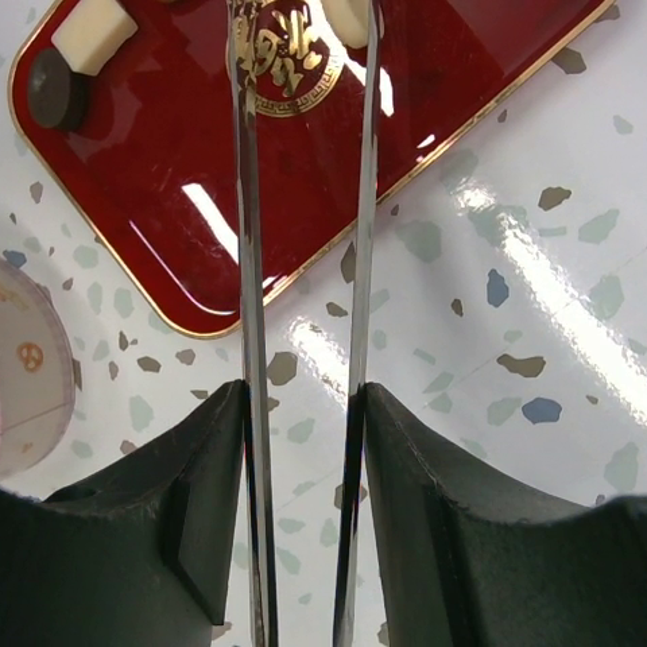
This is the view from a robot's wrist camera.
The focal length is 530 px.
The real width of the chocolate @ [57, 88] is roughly 2.7 centimetres.
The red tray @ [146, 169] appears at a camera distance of 25.9 centimetres.
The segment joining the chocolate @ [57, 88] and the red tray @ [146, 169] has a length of 5.3 centimetres.
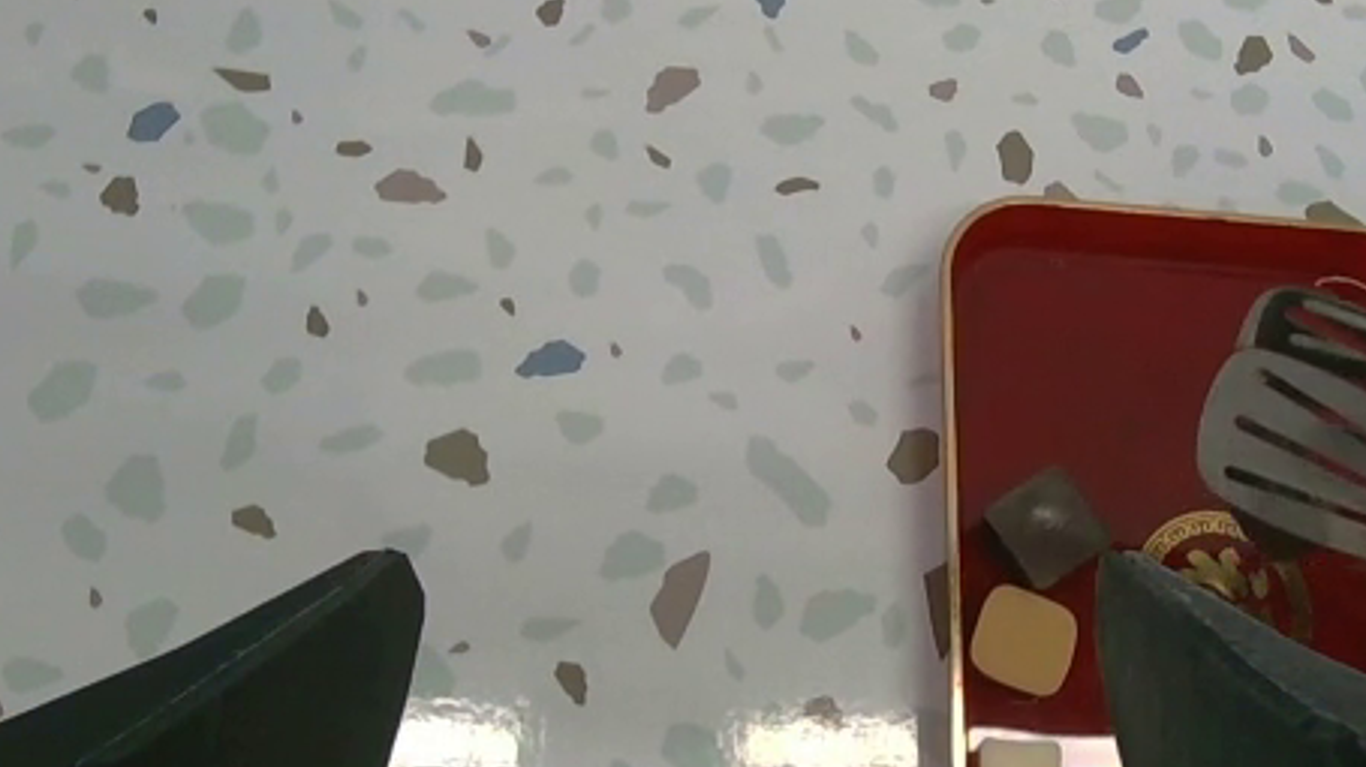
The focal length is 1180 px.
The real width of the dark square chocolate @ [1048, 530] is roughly 2.9 centimetres.
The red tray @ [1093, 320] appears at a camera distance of 37.3 centimetres.
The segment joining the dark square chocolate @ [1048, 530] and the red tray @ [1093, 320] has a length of 8.1 centimetres.
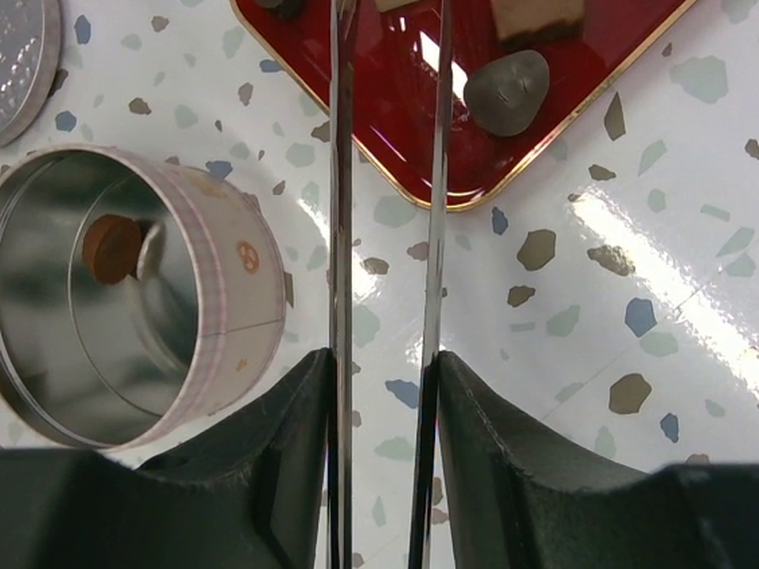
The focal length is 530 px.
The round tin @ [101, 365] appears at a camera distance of 29.3 centimetres.
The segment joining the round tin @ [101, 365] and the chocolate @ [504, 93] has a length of 25.2 centimetres.
